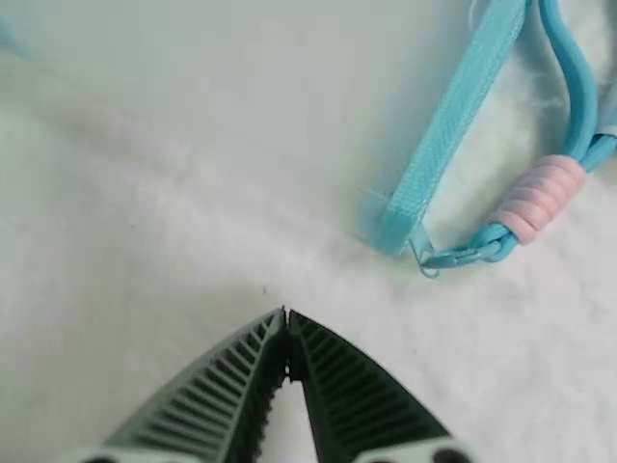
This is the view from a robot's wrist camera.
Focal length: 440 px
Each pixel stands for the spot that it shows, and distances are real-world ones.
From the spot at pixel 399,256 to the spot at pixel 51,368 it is 143 millimeters.
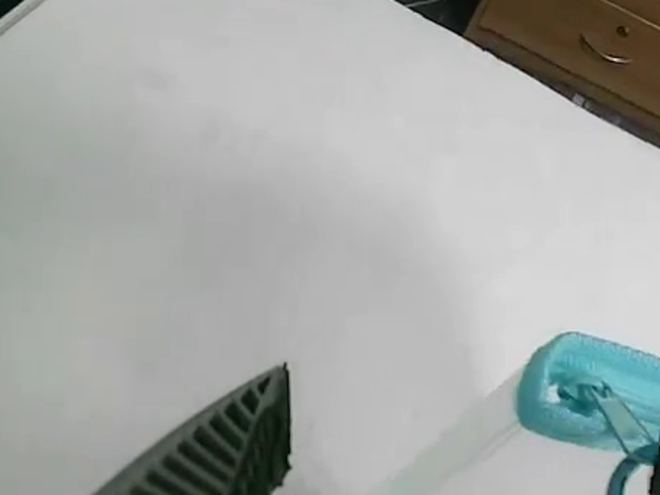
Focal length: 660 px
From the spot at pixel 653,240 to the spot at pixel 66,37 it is 345 millimeters.
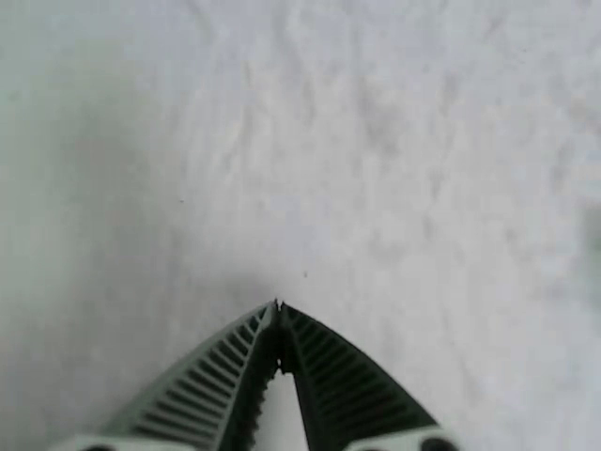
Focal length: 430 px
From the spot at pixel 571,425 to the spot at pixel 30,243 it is 211 millimeters.
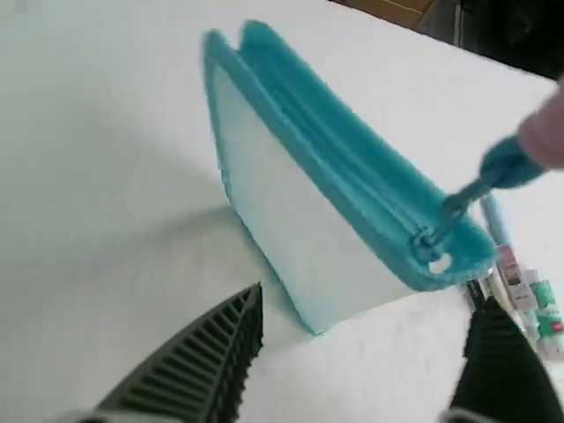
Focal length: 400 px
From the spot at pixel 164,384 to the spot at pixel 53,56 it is 309 millimeters.
